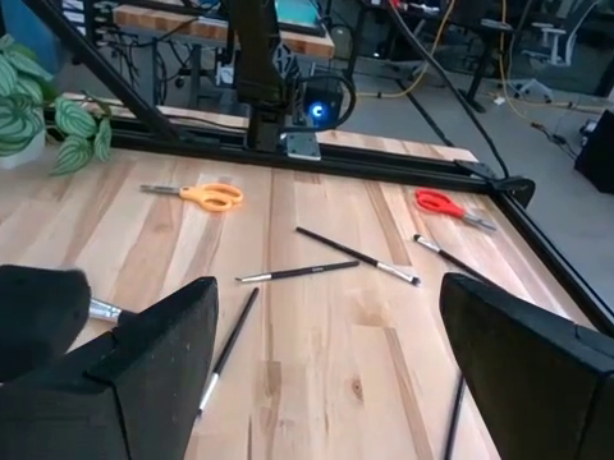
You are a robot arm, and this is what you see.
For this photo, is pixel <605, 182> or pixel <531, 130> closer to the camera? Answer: Pixel <605, 182>.
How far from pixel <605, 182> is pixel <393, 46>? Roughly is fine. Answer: 2.8 metres.
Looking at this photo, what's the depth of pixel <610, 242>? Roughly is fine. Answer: 2.5 metres.
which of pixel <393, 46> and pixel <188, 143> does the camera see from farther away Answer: Pixel <393, 46>.
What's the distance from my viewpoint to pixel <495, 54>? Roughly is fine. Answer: 4.9 metres.
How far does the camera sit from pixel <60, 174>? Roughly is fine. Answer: 0.5 metres.
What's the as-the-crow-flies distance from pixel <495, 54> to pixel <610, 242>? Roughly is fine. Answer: 3.2 metres.
